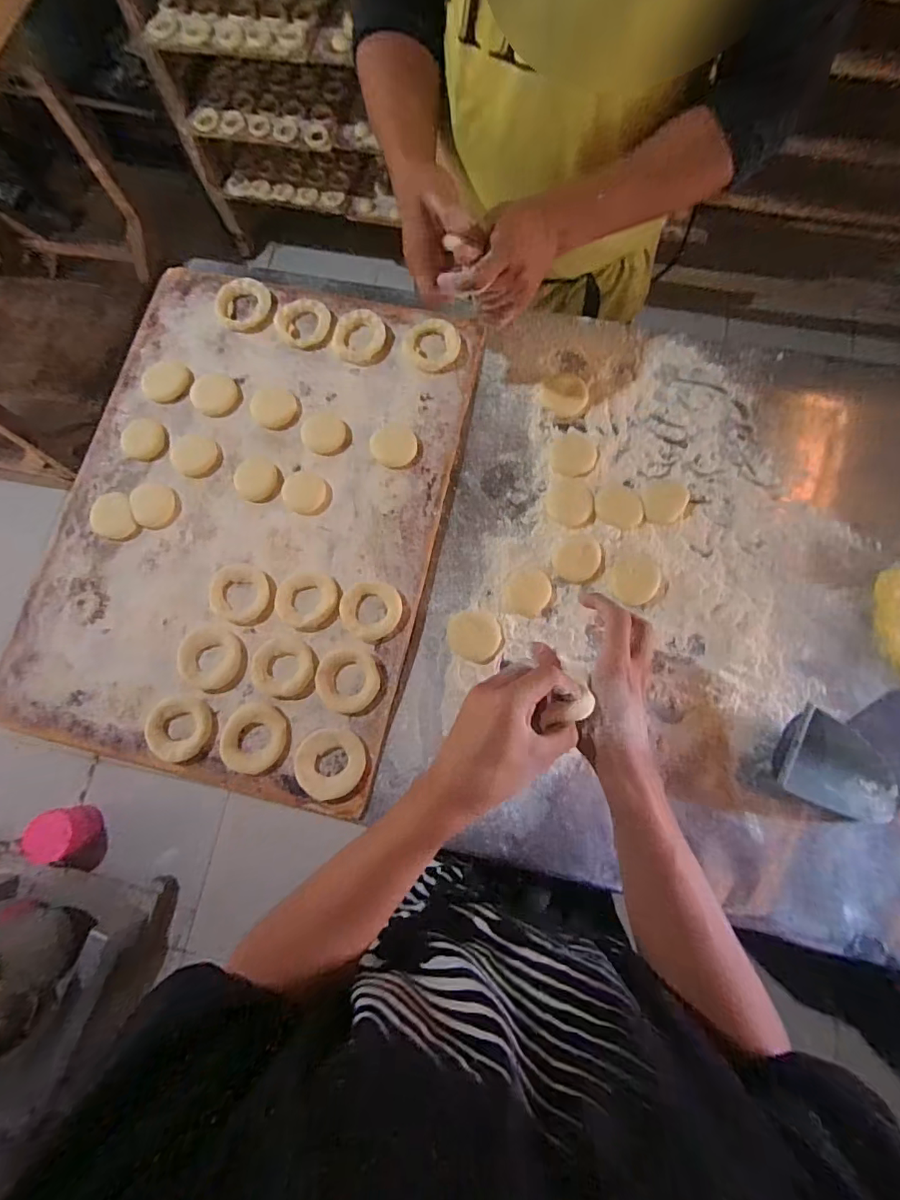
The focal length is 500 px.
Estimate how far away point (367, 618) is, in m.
0.53
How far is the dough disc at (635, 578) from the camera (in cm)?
54.4
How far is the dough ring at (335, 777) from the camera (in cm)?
49.9
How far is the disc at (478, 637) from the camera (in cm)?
54.3
